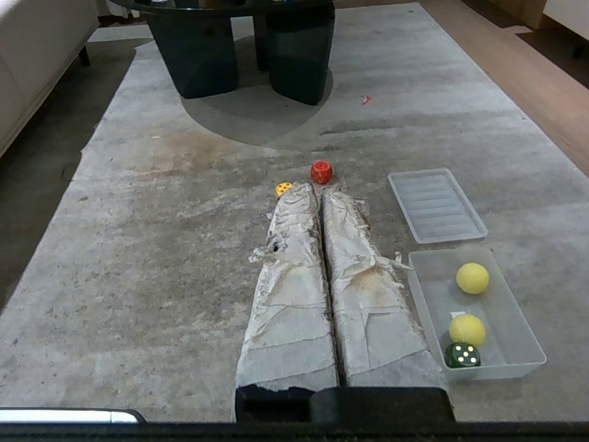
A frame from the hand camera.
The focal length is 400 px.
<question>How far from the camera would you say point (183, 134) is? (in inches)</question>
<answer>54.0 inches</answer>
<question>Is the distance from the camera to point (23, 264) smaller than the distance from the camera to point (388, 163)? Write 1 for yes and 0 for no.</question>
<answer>1</answer>
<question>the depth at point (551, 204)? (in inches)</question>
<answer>42.0 inches</answer>
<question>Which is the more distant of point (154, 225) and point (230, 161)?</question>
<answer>point (230, 161)</answer>
